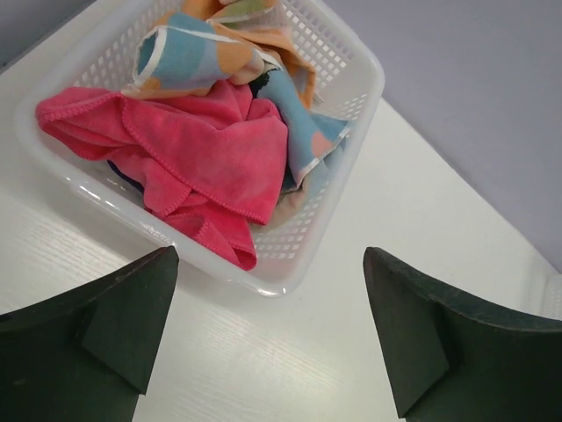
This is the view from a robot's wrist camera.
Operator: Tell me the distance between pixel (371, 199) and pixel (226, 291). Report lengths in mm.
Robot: Just about 271mm.
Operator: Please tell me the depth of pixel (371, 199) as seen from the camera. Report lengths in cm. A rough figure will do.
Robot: Roughly 54cm.
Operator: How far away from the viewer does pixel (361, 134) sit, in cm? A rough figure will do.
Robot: Its depth is about 41cm.
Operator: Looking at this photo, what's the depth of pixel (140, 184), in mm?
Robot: About 351mm from the camera.
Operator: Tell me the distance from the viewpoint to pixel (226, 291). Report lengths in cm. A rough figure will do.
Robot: Roughly 39cm.
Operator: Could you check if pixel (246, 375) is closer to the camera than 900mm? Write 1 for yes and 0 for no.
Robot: 1
